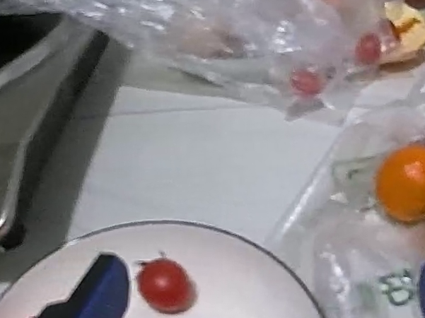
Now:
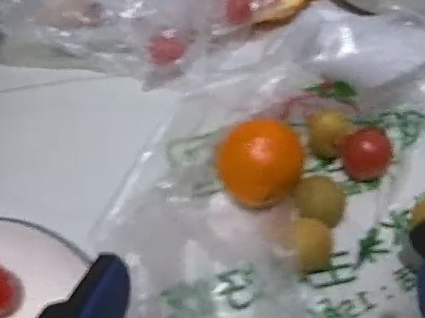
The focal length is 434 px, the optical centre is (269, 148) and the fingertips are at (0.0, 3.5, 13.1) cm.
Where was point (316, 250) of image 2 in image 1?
out of view
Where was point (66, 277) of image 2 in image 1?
[252, 275]
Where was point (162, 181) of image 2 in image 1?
[335, 196]
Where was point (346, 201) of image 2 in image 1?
out of view
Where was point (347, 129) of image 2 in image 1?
out of view
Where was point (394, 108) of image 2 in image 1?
out of view
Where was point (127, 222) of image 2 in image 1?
[303, 229]
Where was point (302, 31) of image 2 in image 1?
out of view
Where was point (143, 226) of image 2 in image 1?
[315, 234]
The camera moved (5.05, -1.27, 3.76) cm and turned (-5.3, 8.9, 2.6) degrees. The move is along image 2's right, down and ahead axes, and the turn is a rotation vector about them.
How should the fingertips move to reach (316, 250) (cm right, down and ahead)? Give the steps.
Match in image 1: out of view, so can't triangulate
Estimated depth ≈ 18.6 cm
Right of the camera ≈ 2.1 cm
Down from the camera ≈ 4.5 cm
From the fingertips = (right, down, depth) - fingertips = (2.1, 4.5, 18.6) - (0.0, 3.5, 13.1) = (2.1, 1.0, 5.5) cm
Between the fingers? no
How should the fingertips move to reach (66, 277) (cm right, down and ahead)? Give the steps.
Match in image 1: (252, 275)
Lens distortion: too large to triangulate
Estimated depth ≈ 16.9 cm
Right of the camera ≈ -8.9 cm
Down from the camera ≈ 5.7 cm
From the fingertips = (right, down, depth) - fingertips = (-8.9, 5.7, 16.9) - (0.0, 3.5, 13.1) = (-8.9, 2.2, 3.8) cm
Between the fingers? no
